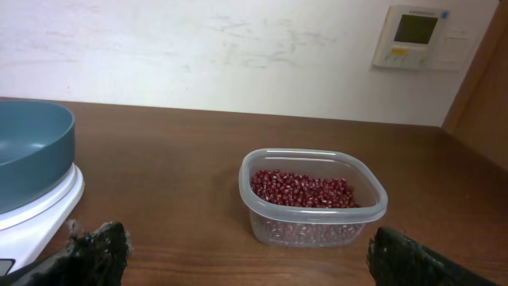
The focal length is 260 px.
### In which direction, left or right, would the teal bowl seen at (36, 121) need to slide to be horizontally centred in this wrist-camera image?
Right.

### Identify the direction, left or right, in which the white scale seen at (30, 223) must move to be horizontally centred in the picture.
Right.

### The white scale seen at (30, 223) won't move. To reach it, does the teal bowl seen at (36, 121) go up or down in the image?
Down.

